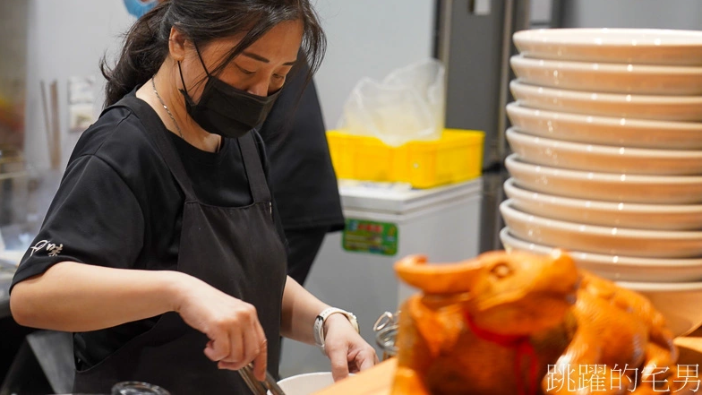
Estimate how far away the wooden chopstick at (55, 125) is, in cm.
371.5
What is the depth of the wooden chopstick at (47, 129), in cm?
367.4
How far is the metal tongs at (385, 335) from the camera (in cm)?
124.4
